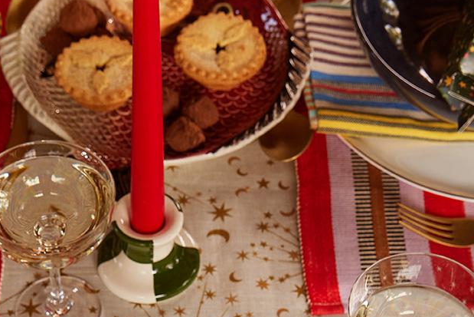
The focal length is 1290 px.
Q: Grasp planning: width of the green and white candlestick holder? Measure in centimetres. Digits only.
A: 7.2
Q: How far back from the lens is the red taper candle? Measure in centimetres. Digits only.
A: 78.2
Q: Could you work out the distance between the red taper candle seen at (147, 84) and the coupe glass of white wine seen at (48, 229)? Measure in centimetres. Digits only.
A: 14.7
